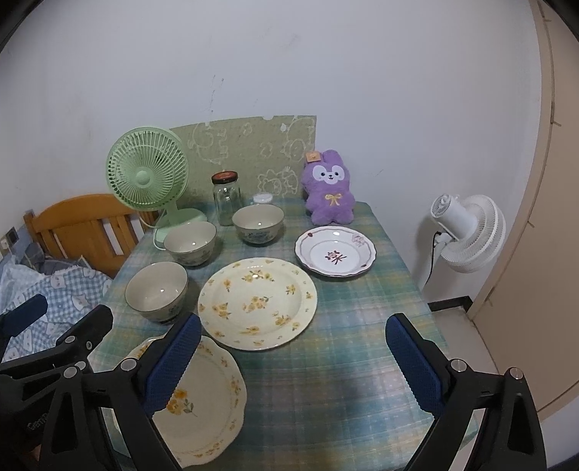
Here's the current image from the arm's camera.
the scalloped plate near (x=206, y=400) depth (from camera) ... 25.5cm.
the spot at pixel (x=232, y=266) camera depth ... 45.3cm.
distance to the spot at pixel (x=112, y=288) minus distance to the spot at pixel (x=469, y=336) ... -54.8cm.
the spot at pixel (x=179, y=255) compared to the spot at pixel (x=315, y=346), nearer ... The spot at pixel (x=315, y=346).
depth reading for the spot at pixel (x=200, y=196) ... 74.2cm.
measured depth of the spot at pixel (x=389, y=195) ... 76.2cm.
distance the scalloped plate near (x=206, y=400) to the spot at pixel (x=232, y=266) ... 25.8cm.
